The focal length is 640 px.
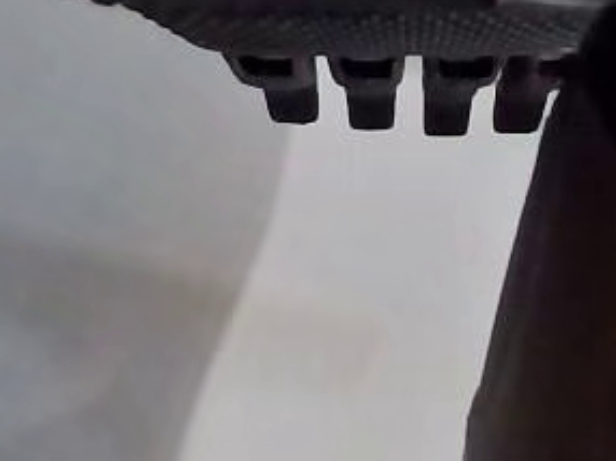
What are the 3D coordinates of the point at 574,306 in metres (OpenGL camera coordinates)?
(0.021, -0.006, -0.049)

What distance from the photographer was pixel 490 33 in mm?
62

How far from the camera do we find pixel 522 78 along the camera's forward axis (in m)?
0.093

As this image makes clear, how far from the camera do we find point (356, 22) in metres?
0.063

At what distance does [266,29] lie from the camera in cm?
6.6

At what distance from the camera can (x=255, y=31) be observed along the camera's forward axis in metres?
0.067

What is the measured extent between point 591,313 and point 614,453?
1.2cm

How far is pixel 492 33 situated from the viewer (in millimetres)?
62

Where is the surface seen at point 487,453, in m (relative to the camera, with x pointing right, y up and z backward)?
(0.018, -0.023, -0.064)

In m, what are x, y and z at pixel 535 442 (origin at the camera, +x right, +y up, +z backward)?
(0.020, -0.019, -0.056)

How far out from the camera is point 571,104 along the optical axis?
53 mm

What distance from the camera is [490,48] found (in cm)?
6.7

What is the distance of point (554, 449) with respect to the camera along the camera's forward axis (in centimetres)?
5.4
